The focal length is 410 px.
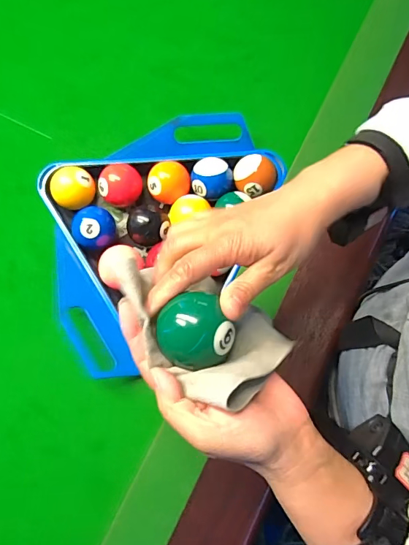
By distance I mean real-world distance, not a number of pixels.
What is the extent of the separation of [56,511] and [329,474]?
1.214ft

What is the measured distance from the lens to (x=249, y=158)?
21.04 inches

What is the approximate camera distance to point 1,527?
47.7 cm

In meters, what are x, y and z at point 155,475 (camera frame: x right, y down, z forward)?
(-0.054, 0.226, 0.452)

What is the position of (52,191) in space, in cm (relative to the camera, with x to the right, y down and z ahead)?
(-19.7, -10.5, 52.8)

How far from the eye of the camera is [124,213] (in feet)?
1.85

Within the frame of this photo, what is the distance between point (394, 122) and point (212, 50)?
396 millimetres

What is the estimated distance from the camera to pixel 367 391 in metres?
0.39

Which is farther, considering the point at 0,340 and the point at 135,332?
the point at 0,340

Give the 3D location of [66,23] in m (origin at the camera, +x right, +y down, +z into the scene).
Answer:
(-0.211, -0.381, 0.621)

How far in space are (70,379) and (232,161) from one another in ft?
1.17

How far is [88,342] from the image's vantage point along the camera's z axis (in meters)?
0.49

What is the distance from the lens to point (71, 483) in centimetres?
48.8

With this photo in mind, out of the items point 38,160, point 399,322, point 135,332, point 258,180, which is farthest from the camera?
point 38,160

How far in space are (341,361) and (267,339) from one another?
0.18 meters

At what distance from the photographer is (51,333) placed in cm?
53.6

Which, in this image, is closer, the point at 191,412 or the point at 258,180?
the point at 191,412

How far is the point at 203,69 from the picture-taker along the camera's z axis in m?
0.62

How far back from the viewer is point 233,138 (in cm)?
56.4

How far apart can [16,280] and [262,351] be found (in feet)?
1.29

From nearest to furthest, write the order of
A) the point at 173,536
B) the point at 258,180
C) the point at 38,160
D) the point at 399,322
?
the point at 399,322
the point at 173,536
the point at 258,180
the point at 38,160

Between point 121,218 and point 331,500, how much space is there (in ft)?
1.39
